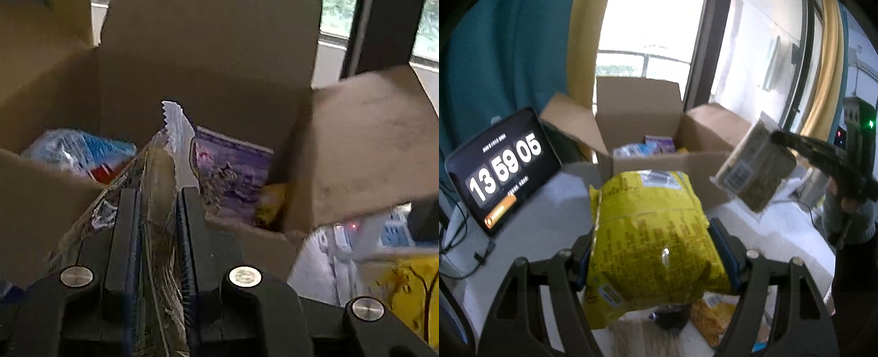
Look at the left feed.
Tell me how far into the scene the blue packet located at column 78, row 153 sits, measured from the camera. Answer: around 33.7 cm
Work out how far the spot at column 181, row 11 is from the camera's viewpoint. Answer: around 44.1 cm
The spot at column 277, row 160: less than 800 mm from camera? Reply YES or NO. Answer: YES
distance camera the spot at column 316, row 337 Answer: around 7.2 cm
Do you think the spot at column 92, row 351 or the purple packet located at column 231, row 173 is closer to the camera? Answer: the spot at column 92, row 351
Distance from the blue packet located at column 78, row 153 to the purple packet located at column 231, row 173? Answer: around 18.2 cm
